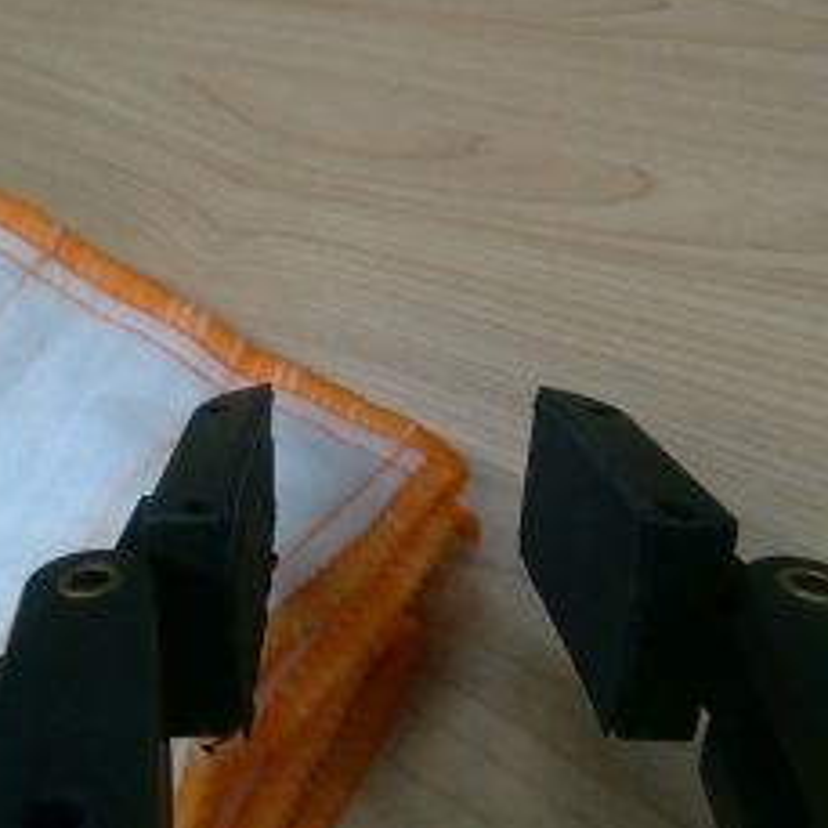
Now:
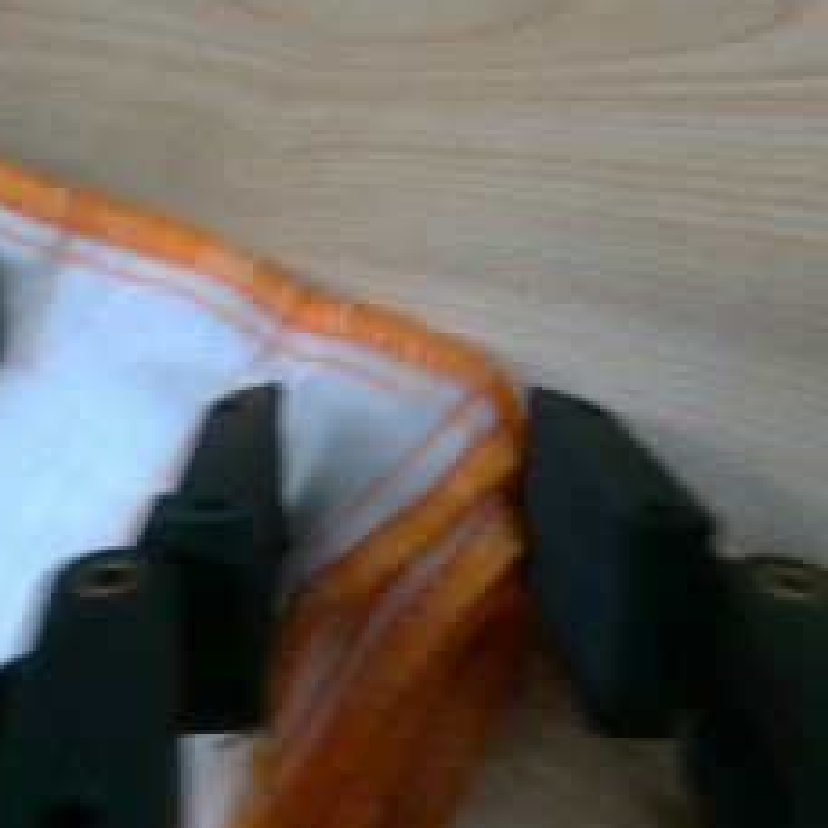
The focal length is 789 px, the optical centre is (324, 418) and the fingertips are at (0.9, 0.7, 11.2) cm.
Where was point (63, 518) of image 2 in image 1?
[31, 530]
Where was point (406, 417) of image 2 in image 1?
[348, 463]
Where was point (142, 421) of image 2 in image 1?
[106, 449]
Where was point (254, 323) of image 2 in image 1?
[207, 371]
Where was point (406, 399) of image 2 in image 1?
[347, 448]
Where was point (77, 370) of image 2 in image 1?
[46, 394]
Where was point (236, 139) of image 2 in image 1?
[189, 212]
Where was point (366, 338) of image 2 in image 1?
[312, 394]
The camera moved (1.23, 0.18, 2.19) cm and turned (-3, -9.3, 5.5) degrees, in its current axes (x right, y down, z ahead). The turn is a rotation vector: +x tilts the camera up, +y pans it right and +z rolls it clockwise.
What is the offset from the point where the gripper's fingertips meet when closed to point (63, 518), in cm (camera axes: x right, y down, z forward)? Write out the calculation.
Match in image 1: (31, 530)
Lens distortion: small
With the camera's turn undone = (31, 530) rotated by (3, 9.3, -5.5) degrees = (180, 504)
Disparity in x = 180 - 63 = 117 px
Pixels from centre = 180 - 324 = -144 px
Depth = (focal length * move right - pixels from centre * move ahead) / disparity = (789 * 1.23 - (-144) * 2.19) / 117 = (970.47 - (-315.36)) / 117 = 1285.83 / 117 = 11.0 cm
Right of the camera = (x - centre x) * depth / focal length = (63 - 324) * 11.0 / 789 = -3.6 cm
Down from the camera = (y - centre y) * depth / focal length = (518 - 418) * 11.0 / 789 = 1.4 cm
From the fingertips = (right, down, depth) - fingertips = (-3.6, 1.4, 11.0) - (0.9, 0.7, 11.2) = (-4.5, 0.7, -0.2) cm
Between the fingers? maybe
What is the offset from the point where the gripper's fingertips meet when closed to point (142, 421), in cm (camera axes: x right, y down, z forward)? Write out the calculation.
Match in image 1: (106, 449)
Lens distortion: small
With the camera's turn undone = (106, 449) rotated by (3, 9.3, -5.5) degrees = (241, 421)
Disparity in x = 241 - 142 = 99 px
Pixels from centre = 241 - 324 = -83 px
Depth = (focal length * move right - pixels from centre * move ahead) / disparity = (789 * 1.23 - (-83) * 2.19) / 99 = (970.47 - (-181.77)) / 99 = 1152.24 / 99 = 11.6 cm
Right of the camera = (x - centre x) * depth / focal length = (142 - 324) * 11.6 / 789 = -2.7 cm
Down from the camera = (y - centre y) * depth / focal length = (421 - 418) * 11.6 / 789 = 0.0 cm
From the fingertips = (right, down, depth) - fingertips = (-2.7, 0.0, 11.6) - (0.9, 0.7, 11.2) = (-3.6, -0.7, 0.4) cm
Between the fingers? maybe
